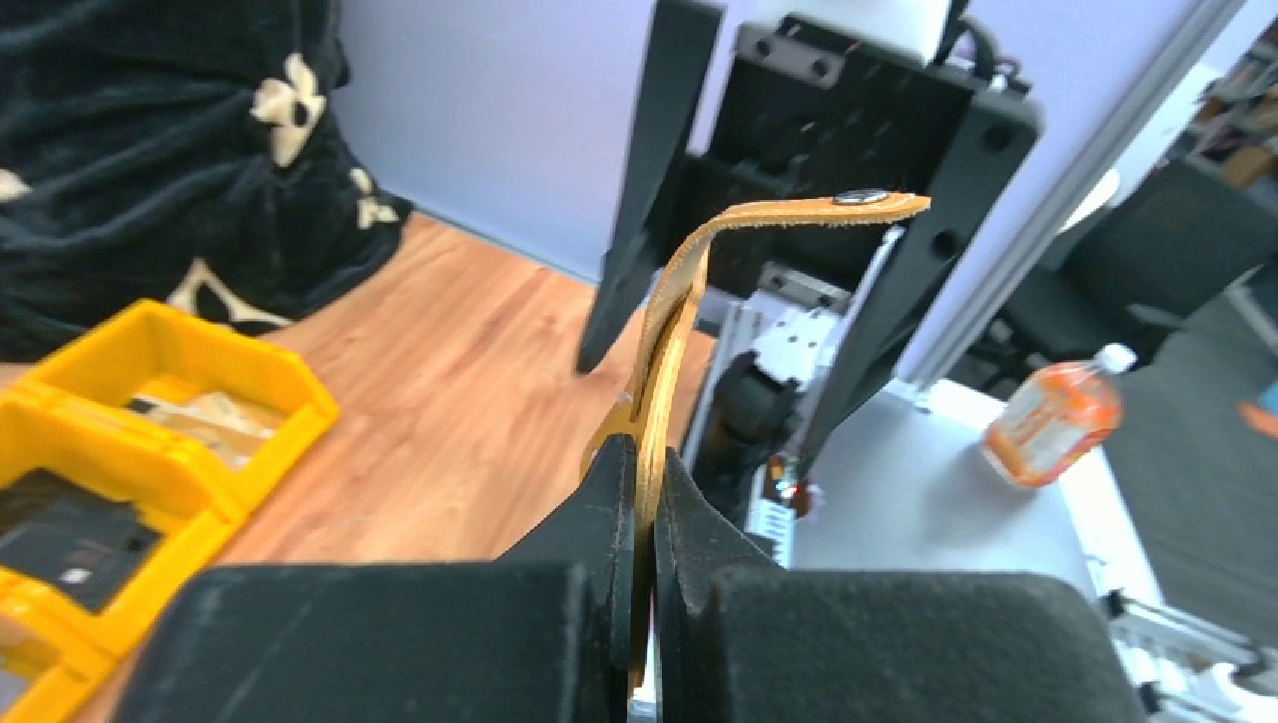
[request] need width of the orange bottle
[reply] 10.6 centimeters, roughly.
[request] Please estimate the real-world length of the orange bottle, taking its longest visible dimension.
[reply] I'd put the orange bottle at 20.8 centimeters.
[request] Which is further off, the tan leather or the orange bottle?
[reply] the orange bottle
